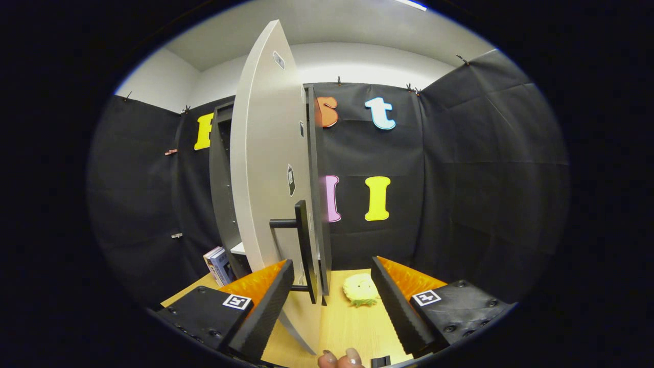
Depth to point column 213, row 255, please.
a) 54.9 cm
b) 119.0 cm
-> a)
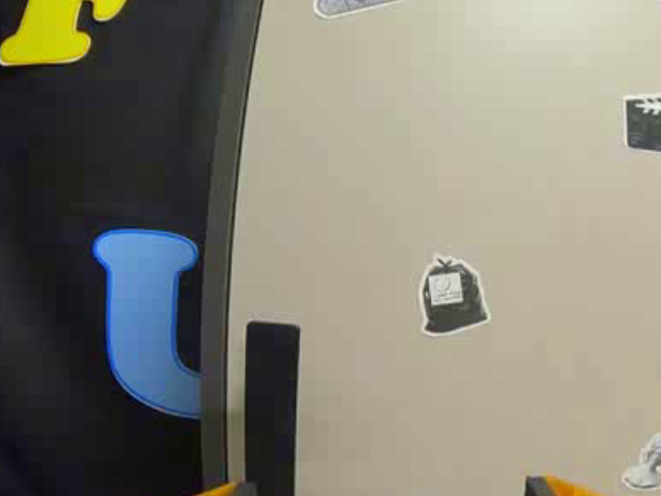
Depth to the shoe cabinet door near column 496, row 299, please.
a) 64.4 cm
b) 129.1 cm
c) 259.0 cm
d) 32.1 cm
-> d)
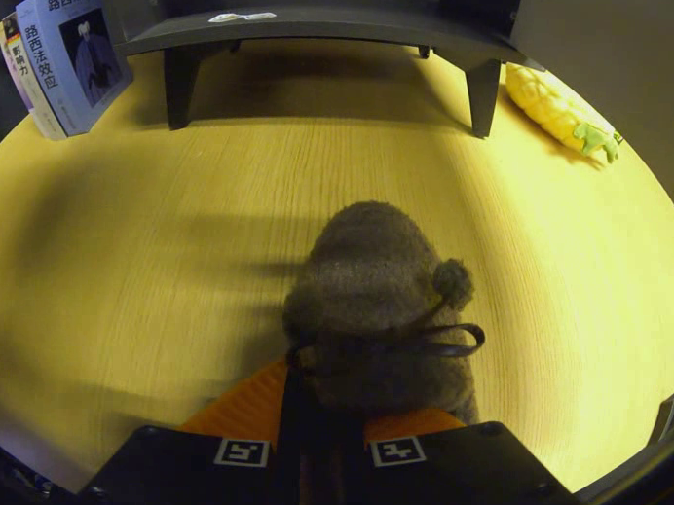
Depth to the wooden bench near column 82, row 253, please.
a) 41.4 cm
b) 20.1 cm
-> b)
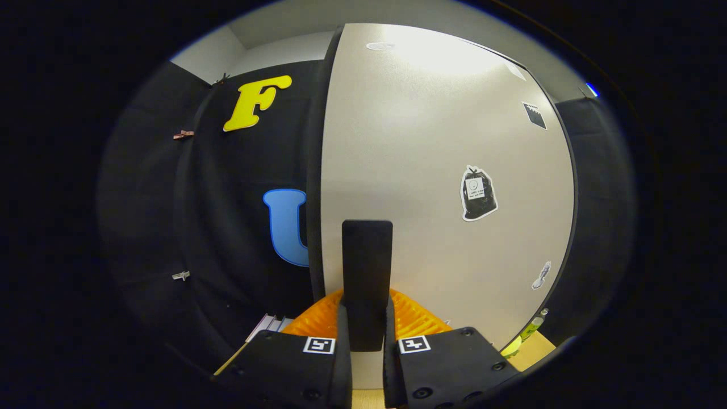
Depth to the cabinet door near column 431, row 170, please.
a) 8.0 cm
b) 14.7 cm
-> b)
